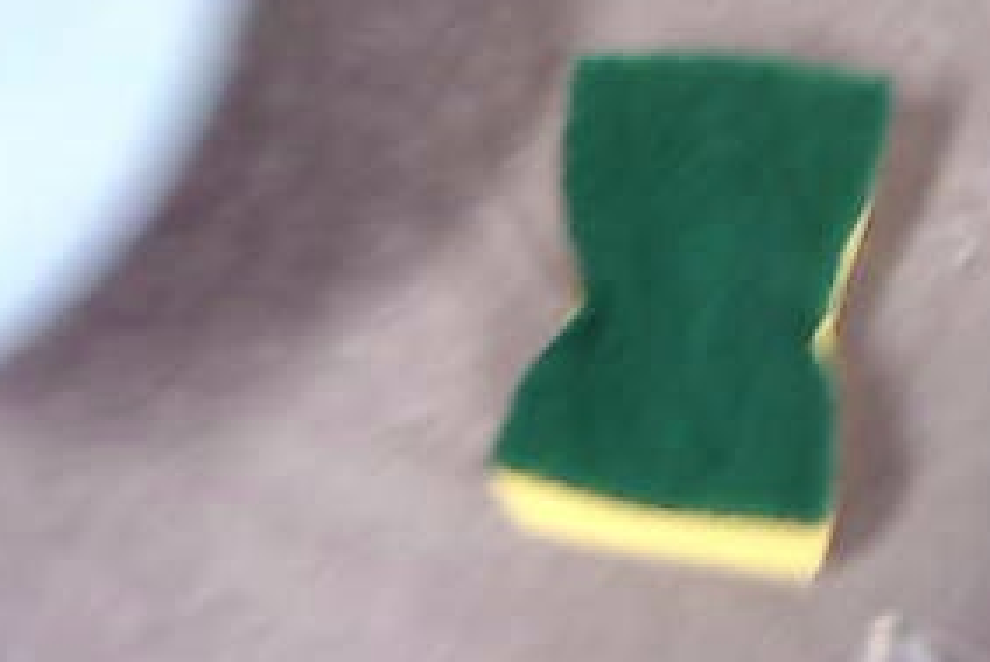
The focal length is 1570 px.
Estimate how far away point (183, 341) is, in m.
0.382
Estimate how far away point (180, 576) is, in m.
0.362
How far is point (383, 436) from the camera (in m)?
0.360
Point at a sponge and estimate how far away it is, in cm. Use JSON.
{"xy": [669, 432], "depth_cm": 30.9}
